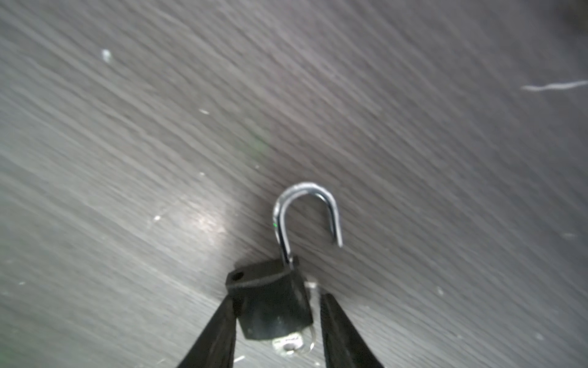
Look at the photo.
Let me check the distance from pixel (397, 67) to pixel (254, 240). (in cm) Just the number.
8.3
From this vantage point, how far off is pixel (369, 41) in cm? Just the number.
7.1
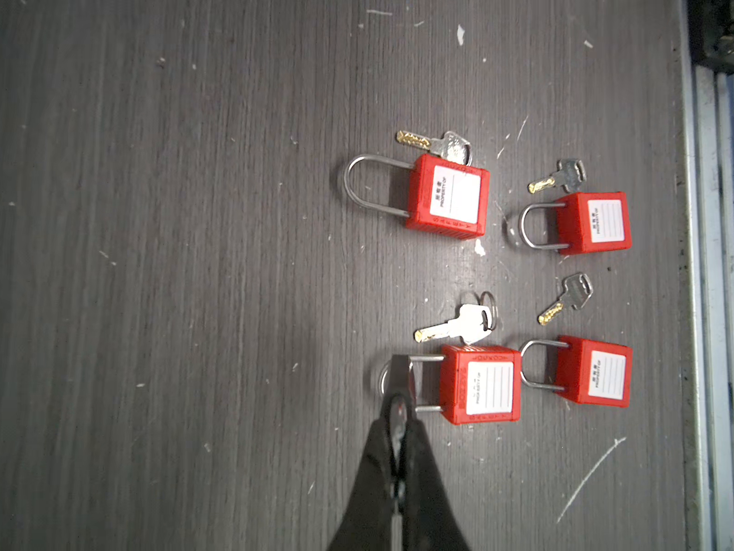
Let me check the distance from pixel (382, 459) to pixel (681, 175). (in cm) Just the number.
34.0
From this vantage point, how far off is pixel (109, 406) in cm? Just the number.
15.9
